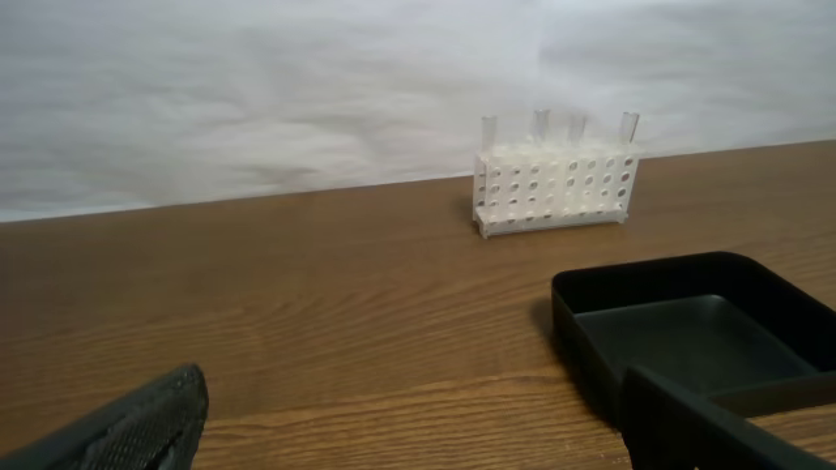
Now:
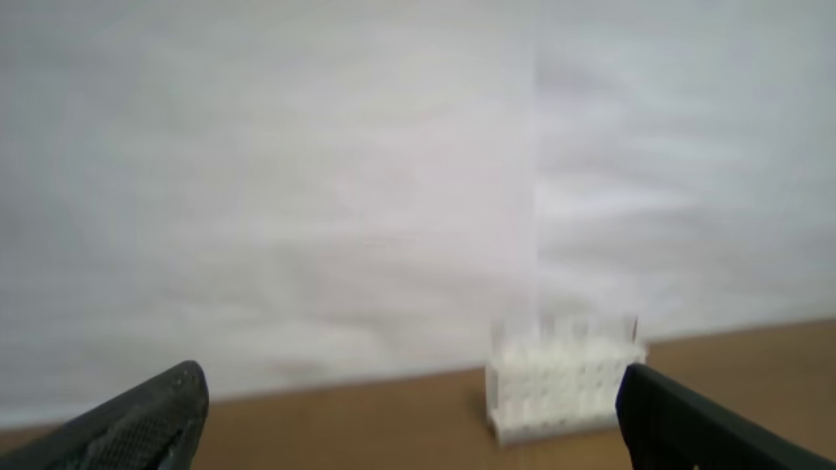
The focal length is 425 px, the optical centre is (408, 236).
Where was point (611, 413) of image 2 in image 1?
[596, 211]
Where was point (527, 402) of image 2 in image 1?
[514, 195]
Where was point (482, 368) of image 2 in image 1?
[471, 178]
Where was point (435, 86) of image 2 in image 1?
out of view
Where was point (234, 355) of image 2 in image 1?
[214, 158]
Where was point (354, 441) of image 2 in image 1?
[341, 234]
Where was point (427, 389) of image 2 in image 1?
[415, 194]
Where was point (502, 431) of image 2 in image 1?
[486, 224]
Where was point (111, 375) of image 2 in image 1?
[88, 175]
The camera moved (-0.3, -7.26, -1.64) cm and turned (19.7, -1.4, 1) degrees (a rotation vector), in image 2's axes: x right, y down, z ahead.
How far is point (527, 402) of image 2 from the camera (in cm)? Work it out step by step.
Match in image 1: (514, 195)
Lens distortion: small
With the camera's turn undone = (514, 195) rotated by (-19.7, 1.4, -1) degrees = (529, 342)
Disparity in y = 342 - 402 = -60 px
Pixels from centre = 342 - 236 = 106 px
Depth = (focal length * move down - pixels from centre * move ahead) / disparity = (425 * (-7.26) - 106 * (-1.64)) / (-60) = (-3085.5 - (-173.84)) / (-60) = -2911.66 / (-60) = 48.5 cm
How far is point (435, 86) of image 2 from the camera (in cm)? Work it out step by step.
Match in image 1: out of view, so can't triangulate
Depth ~ 58.7 cm
